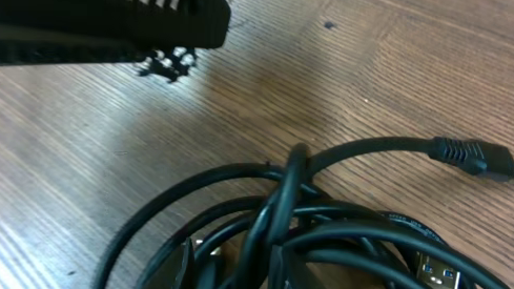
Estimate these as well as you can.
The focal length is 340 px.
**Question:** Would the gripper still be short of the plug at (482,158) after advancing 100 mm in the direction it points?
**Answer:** no

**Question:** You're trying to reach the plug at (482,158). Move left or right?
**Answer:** right

